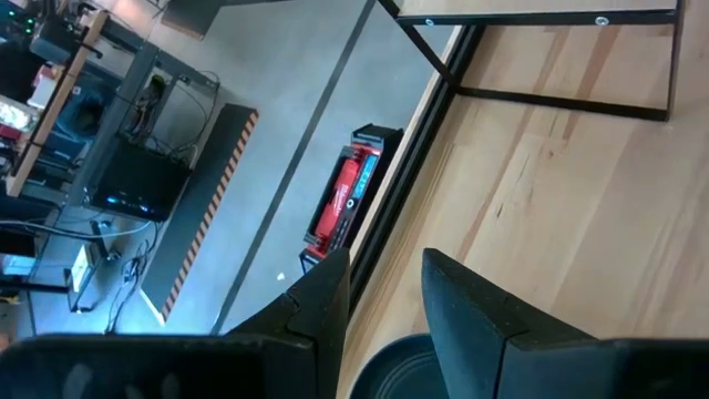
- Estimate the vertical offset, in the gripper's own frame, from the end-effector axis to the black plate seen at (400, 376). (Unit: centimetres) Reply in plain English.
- 23 cm down in the tool frame.
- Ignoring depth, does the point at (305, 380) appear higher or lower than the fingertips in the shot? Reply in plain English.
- In the shot, the point at (305, 380) appears lower than the fingertips.
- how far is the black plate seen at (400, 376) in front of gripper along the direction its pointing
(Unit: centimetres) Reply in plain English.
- About 18 cm along the axis.
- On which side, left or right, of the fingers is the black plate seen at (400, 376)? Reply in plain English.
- Right, I think.
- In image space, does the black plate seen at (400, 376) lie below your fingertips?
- Yes.
